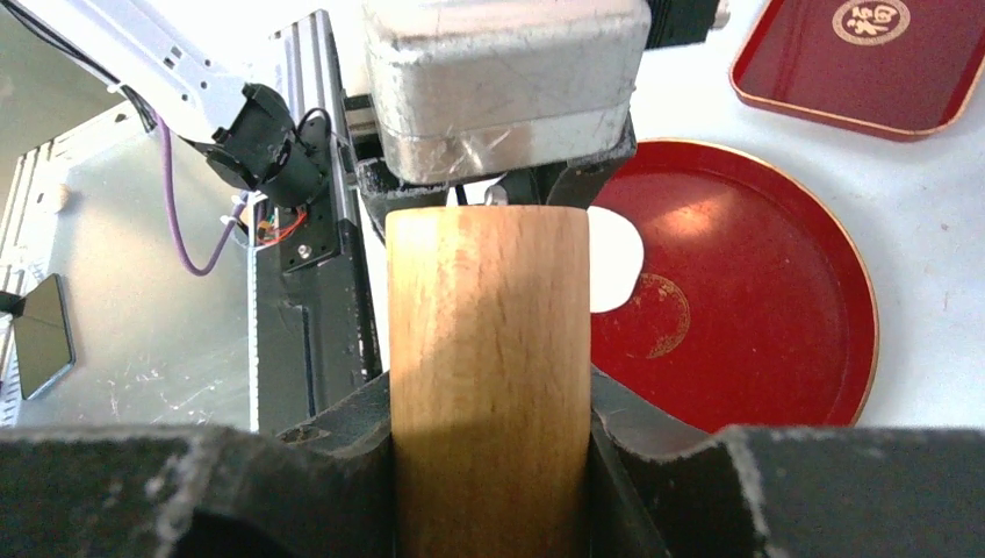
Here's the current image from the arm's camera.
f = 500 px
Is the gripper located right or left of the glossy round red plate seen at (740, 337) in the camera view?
left
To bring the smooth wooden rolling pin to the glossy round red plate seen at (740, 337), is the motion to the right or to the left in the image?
right
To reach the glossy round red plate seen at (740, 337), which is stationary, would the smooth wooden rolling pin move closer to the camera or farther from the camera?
farther
